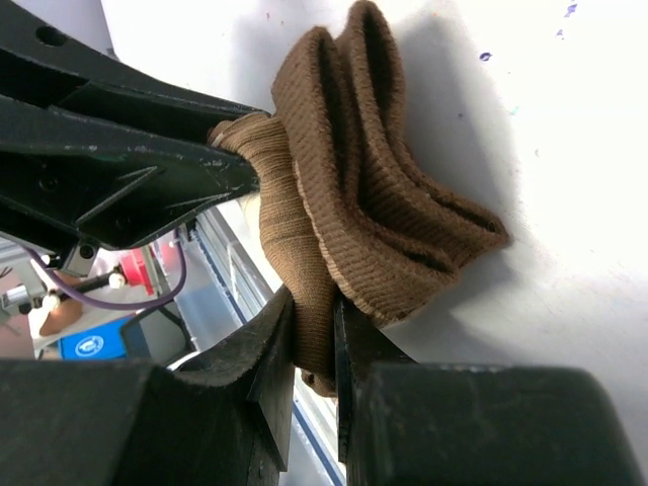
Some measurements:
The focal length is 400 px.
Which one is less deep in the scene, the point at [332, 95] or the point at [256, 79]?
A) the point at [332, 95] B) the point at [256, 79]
A) the point at [332, 95]
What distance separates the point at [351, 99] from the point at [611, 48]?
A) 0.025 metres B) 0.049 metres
B) 0.049 metres
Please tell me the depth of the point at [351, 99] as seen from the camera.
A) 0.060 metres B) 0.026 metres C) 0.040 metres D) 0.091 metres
D) 0.091 metres
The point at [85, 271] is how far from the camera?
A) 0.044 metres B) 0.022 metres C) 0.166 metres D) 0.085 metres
C) 0.166 metres
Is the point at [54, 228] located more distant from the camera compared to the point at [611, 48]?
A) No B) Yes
B) Yes
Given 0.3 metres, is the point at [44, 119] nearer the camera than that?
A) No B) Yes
B) Yes
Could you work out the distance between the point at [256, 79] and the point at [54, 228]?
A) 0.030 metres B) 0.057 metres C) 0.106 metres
C) 0.106 metres
